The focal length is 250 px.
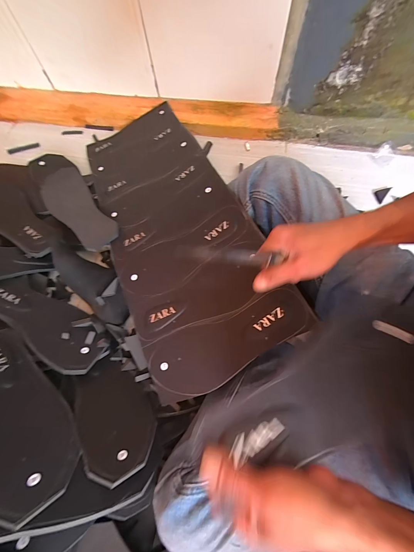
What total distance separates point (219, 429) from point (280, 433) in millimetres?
57

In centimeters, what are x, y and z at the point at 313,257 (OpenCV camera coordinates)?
(11.6, -2.0, 27.0)

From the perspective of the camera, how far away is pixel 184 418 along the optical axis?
39.8cm

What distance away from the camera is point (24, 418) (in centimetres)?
32.1

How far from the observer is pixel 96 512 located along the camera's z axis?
0.934 feet

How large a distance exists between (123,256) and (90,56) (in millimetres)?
576

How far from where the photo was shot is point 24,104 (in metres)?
0.716

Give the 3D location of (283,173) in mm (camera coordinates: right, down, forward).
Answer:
(124, -166, 399)

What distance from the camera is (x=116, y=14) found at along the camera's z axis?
1.850 ft

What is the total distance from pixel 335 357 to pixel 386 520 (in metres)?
0.124

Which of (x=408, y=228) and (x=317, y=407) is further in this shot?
(x=408, y=228)

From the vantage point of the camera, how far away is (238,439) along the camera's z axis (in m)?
0.225

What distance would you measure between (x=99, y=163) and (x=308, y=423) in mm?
691

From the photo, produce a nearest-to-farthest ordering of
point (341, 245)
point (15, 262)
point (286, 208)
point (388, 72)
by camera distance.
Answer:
point (341, 245) < point (286, 208) < point (15, 262) < point (388, 72)

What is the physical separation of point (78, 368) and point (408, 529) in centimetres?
42.1

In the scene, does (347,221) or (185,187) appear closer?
(347,221)

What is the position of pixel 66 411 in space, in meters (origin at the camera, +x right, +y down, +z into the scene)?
(-0.199, 0.192, 0.349)

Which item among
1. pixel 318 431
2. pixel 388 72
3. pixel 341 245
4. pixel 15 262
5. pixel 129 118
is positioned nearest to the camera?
pixel 318 431

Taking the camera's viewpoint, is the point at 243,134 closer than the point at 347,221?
No

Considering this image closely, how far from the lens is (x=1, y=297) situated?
0.436 metres

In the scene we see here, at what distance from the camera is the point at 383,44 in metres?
0.504

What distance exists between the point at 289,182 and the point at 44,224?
516 mm

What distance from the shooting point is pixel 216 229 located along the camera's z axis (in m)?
0.431
